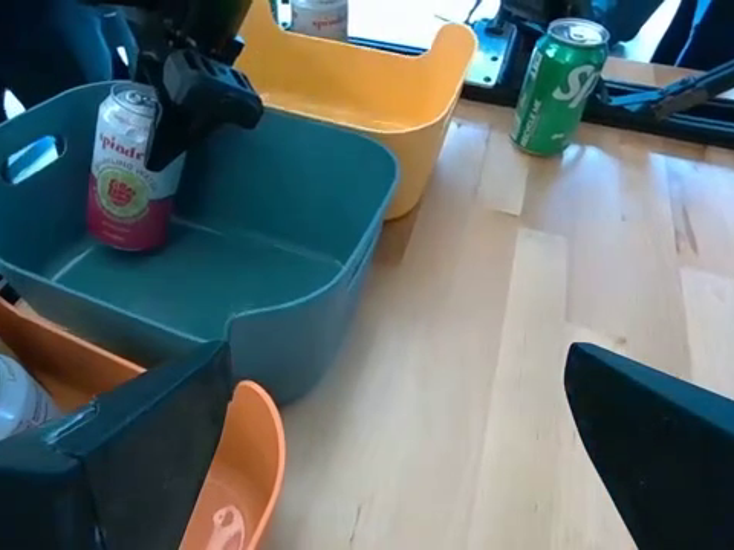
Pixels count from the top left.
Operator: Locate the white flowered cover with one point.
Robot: no white flowered cover in this image
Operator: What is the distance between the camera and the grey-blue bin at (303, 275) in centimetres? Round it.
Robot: 42
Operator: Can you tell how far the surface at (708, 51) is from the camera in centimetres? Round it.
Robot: 81
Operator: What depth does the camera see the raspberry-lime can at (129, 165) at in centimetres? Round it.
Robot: 35
